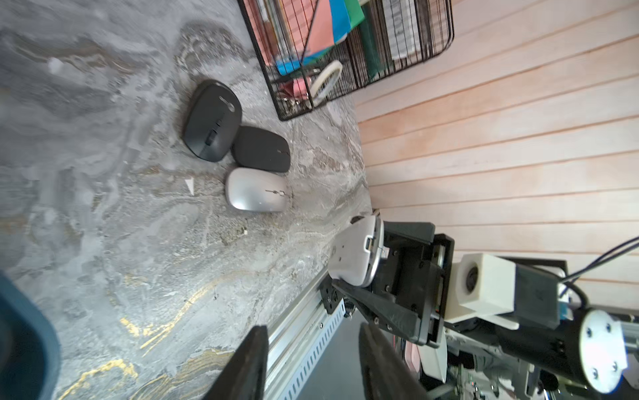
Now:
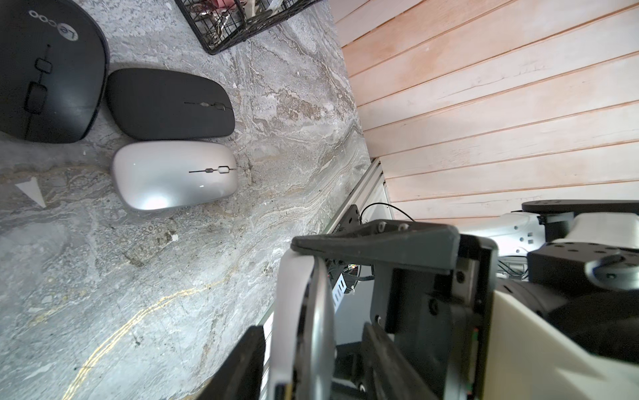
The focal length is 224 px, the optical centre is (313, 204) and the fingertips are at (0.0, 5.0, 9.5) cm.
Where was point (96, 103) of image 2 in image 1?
[231, 143]
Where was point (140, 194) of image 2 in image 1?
[237, 198]
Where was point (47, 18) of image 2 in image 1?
[225, 100]
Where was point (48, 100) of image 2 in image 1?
[215, 139]
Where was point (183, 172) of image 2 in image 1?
[262, 190]
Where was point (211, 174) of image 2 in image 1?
[274, 195]
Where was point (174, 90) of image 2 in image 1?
[264, 141]
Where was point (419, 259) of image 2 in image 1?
[416, 233]
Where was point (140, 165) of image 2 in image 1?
[241, 180]
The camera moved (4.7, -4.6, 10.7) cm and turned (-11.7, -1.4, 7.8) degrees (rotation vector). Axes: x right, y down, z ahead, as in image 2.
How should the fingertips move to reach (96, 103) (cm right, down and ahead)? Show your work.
Same point in image 1: (231, 143)
Lens distortion: small
Without the rotation = (231, 143) rotated by (11.7, 1.4, -7.8) degrees = (220, 104)
Parallax in x = 220 - 96 = 124 px
Pixels from centre = 220 - 313 = -93 px
Depth = (focal length × move right - pixels from centre × move ahead) / parallax = (224 × 4.7 - (-93) × 10.7) / 124 = (1052.8 - (-995.1)) / 124 = 2047.9 / 124 = 16.5 cm
Right of the camera ≈ -16.1 cm
Down from the camera ≈ -7.0 cm
From the fingertips = (right, down, depth) - fingertips = (-16.1, -7.0, 16.5) - (0.0, 5.0, 9.5) = (-16.1, -12.0, 7.0) cm
Is that point where the fingertips would close? no
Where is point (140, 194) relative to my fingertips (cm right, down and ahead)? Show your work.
Same point in image 1: (237, 198)
Lens distortion: small
Without the rotation = (237, 198) rotated by (11.7, 1.4, -7.8) degrees = (238, 162)
Parallax in x = 238 - 140 = 98 px
Pixels from centre = 238 - 313 = -75 px
Depth = (focal length × move right - pixels from centre × move ahead) / parallax = (224 × 4.7 - (-75) × 10.7) / 98 = (1052.8 - (-802.5)) / 98 = 1855.3 / 98 = 18.9 cm
Right of the camera = (x - centre x) × depth / focal length = (140 - 313) × 18.9 / 224 = -14.6 cm
Down from the camera = (y - centre y) × depth / focal length = (194 - 204) × 18.9 / 224 = -0.8 cm
From the fingertips = (right, down, depth) - fingertips = (-14.6, -0.8, 18.9) - (0.0, 5.0, 9.5) = (-14.6, -5.8, 9.4) cm
Is that point where the fingertips would close? no
